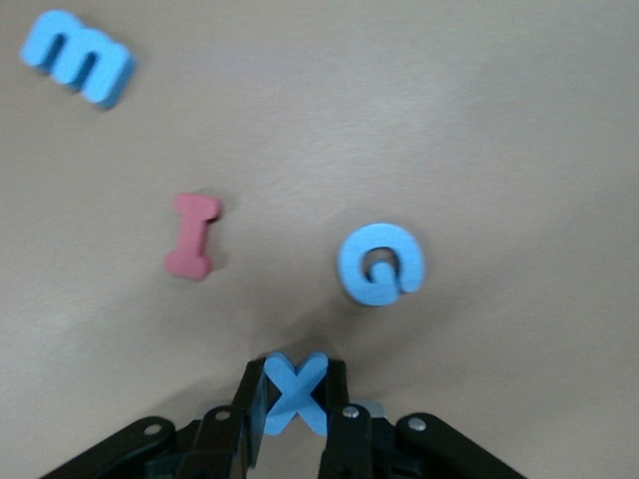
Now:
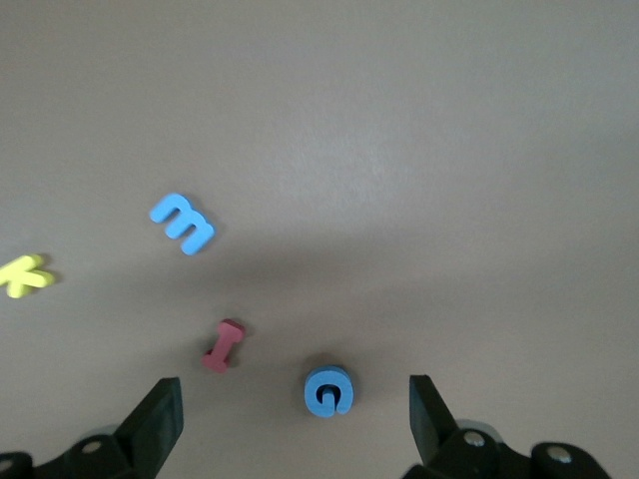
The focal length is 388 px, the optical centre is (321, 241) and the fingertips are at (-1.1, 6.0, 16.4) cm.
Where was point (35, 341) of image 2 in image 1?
out of view
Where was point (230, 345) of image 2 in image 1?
[201, 226]
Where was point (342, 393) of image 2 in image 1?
[403, 256]
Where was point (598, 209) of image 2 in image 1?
out of view
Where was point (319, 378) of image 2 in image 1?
[357, 242]
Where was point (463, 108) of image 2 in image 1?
out of view
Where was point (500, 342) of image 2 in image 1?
out of view
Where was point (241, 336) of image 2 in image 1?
[215, 210]
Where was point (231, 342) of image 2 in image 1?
[201, 221]
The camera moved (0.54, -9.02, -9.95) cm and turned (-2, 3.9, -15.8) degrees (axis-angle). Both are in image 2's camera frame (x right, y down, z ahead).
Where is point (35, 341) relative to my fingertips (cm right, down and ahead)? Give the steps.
In image 1: out of view, so can't triangulate
Depth: about 24.5 cm
Right of the camera: about -18.3 cm
Down from the camera: about 6.5 cm
Offset = (right, down, depth) - fingertips = (-18.3, 6.5, 24.5) - (-1.1, 6.0, 16.4) = (-17.2, 0.5, 8.1) cm
Between the fingers? no
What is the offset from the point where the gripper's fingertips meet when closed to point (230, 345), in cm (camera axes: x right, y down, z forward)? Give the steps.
In image 1: (201, 226)
Lens distortion: small
Without the rotation = (201, 226) rotated by (2, -3.9, 15.8) degrees = (182, 175)
Parallax in y = 175 - 345 = -170 px
Pixels from centre = 175 - 241 = -66 px
Depth = (focal length * move down - pixels from centre * move ahead) / parallax = (388 * (-9.02) - (-66) * (-9.95)) / (-170) = (-3499.76 - 656.7) / (-170) = -4156.46 / (-170) = 24.4 cm
Right of the camera = (x - centre x) * depth / focal length = (230 - 321) * 24.4 / 388 = -5.7 cm
Down from the camera = (y - centre y) * depth / focal length = (345 - 241) * 24.4 / 388 = 6.5 cm
Offset = (right, down, depth) - fingertips = (-5.7, 6.5, 24.4) - (-1.1, 6.0, 16.4) = (-4.6, 0.5, 8.0) cm
Between the fingers? no
